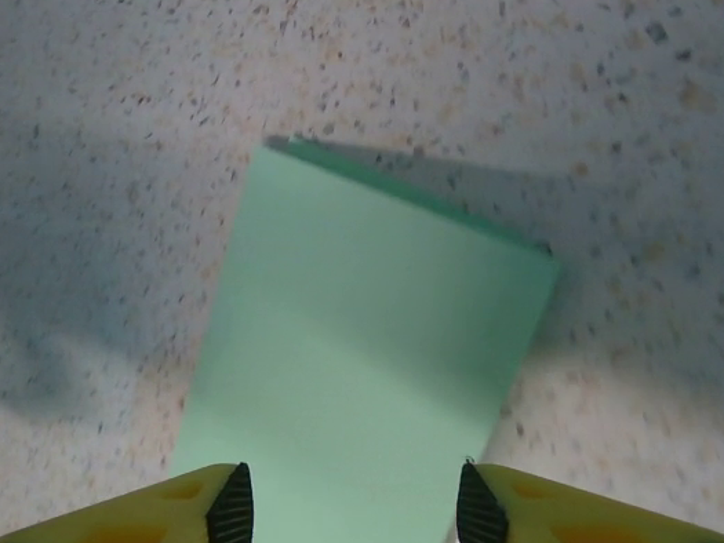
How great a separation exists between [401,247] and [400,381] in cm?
3.7

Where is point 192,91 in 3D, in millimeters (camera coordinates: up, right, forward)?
(60, -57, 181)

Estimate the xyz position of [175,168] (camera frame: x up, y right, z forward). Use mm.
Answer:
(35, -64, 186)

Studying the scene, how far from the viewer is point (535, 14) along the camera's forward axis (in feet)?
0.432

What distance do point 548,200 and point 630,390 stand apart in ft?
0.158

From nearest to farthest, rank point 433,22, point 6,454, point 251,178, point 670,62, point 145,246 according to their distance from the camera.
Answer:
point 670,62
point 433,22
point 251,178
point 145,246
point 6,454

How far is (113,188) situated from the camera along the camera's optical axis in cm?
20.0

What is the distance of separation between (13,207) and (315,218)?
0.507 feet

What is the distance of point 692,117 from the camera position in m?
0.118

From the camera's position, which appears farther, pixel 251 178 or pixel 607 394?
pixel 251 178

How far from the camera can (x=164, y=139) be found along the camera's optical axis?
0.188 m

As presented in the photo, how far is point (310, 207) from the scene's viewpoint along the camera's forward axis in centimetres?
16.1

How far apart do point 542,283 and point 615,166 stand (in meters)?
0.031

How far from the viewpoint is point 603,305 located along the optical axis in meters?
0.126

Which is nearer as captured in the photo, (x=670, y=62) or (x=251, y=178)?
(x=670, y=62)

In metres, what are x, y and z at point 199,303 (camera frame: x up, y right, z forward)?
(-0.011, -0.056, 0.182)

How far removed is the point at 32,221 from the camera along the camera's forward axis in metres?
0.224

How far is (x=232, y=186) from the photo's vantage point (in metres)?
0.174

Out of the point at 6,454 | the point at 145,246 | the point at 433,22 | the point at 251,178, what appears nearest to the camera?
the point at 433,22

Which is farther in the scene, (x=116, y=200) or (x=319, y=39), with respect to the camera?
(x=116, y=200)

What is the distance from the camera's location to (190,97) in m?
0.181

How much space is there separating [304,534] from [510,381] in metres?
0.083
